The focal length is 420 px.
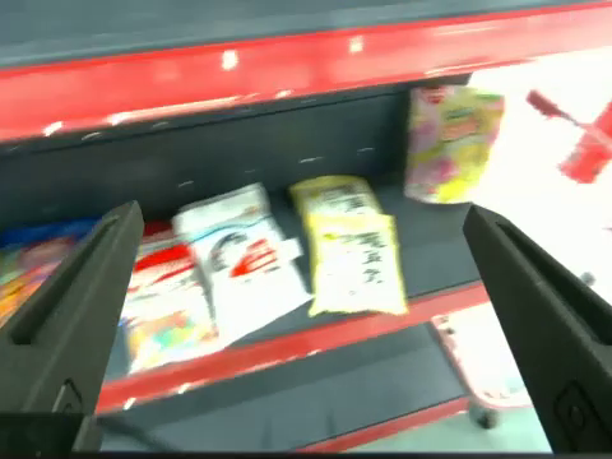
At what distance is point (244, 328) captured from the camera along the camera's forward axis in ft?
1.905

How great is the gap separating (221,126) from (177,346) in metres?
0.342

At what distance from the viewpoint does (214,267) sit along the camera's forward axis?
607mm

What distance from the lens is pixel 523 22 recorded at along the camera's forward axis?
1.104 feet

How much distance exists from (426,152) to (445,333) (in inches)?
19.64

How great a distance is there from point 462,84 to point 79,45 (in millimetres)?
656

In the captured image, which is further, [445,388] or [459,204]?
[445,388]

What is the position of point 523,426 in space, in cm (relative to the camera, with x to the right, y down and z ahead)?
(52.9, 48.3, 104.9)

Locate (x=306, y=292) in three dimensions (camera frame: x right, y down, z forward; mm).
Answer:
(-1, 95, 623)

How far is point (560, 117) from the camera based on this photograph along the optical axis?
0.653 m

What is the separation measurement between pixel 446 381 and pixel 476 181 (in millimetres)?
483

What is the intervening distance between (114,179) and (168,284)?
0.210m

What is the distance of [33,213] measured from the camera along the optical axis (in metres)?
0.640

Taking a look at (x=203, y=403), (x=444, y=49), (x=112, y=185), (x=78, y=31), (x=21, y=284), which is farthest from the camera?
(x=203, y=403)

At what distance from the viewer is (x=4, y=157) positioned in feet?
1.860

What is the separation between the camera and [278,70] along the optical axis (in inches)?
11.48

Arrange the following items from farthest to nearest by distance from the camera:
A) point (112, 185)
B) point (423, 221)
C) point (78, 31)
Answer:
1. point (423, 221)
2. point (112, 185)
3. point (78, 31)

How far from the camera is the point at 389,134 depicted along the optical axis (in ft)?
2.596

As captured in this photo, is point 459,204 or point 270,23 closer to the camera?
point 270,23

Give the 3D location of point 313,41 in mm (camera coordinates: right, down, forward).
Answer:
(4, -131, 293)

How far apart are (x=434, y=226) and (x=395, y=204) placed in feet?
0.260

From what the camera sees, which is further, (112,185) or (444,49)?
(112,185)

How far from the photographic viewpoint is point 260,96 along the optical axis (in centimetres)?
29.2
